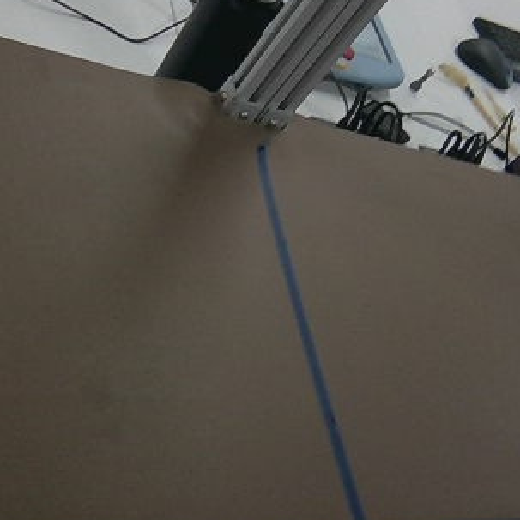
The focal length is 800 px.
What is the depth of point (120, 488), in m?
0.47
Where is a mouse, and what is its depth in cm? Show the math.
Pixel: (481, 54)
Opposite edges: (466, 40), (510, 83)
Size in pixels = √((510 - 466)² + (83 - 40)²) = 62 px
Actual size ≈ 10.0 cm
Distance = focal length × actual size / size in pixels = 800 × 10.0 / 62 = 129.0 cm
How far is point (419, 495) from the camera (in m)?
0.58
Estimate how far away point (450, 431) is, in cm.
63.7
